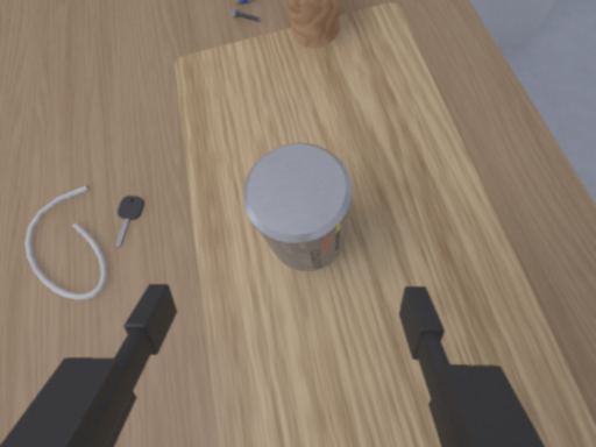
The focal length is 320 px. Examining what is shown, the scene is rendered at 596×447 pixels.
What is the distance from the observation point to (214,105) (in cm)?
37.9

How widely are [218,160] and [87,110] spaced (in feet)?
0.64

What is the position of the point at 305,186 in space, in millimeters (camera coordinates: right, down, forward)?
(5, -24, 211)

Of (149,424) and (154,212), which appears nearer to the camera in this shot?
(149,424)

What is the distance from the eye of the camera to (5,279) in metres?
0.33

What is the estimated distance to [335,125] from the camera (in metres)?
0.35

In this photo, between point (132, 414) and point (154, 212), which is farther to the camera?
point (154, 212)

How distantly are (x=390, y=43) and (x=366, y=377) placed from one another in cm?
36.8

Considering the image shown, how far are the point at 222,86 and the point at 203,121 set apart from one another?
53mm

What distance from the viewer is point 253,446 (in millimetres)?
261

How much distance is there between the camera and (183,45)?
0.42 metres

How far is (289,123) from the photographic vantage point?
0.36 m

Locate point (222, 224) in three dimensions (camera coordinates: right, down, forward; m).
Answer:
(-0.077, 0.001, 0.328)

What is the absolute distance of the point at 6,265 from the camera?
0.34 m

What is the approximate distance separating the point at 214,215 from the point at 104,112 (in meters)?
0.21

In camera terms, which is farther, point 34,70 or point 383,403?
point 34,70

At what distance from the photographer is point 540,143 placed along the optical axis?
0.32 metres
